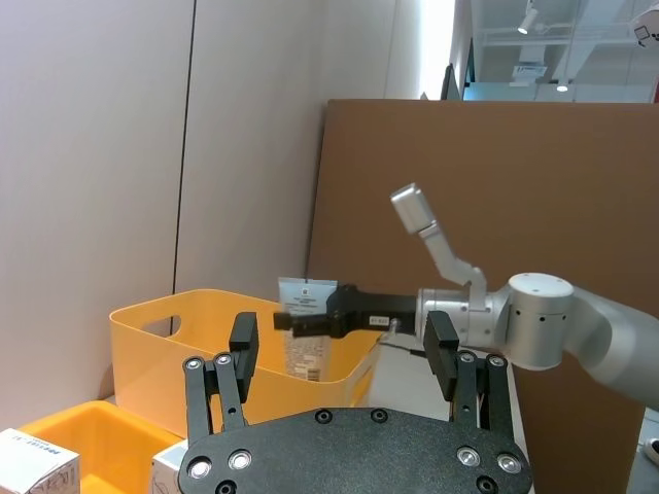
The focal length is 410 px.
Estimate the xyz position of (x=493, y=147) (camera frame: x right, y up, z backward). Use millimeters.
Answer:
(332, 204, -810)

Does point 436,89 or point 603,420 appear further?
point 436,89

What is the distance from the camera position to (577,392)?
779 millimetres

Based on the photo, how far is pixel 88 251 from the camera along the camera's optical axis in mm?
452

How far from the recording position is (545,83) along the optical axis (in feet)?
12.606

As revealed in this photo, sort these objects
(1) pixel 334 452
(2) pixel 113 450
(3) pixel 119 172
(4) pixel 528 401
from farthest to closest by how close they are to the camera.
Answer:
1. (4) pixel 528 401
2. (3) pixel 119 172
3. (2) pixel 113 450
4. (1) pixel 334 452

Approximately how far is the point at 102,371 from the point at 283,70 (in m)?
0.595

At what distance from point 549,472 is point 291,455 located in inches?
35.83

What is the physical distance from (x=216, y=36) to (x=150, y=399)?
49.8 cm

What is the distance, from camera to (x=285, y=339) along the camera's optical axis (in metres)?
0.508

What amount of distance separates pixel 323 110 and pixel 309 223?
0.274 metres

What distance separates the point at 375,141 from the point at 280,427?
842mm

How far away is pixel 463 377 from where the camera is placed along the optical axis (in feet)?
0.492

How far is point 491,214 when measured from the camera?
82.0 cm

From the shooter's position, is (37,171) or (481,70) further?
(481,70)

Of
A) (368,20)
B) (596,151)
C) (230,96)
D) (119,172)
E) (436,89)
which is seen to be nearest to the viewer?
(119,172)

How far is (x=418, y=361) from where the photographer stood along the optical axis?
2.583 feet

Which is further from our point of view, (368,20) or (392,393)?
(368,20)

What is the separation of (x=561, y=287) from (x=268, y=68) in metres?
0.592

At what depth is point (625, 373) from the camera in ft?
1.205

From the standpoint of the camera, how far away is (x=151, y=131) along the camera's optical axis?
0.509m

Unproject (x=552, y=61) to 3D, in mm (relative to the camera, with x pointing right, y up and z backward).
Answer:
(2044, 1715, -3659)

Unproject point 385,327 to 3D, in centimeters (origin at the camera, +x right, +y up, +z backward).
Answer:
(6.0, -8.2, -42.5)
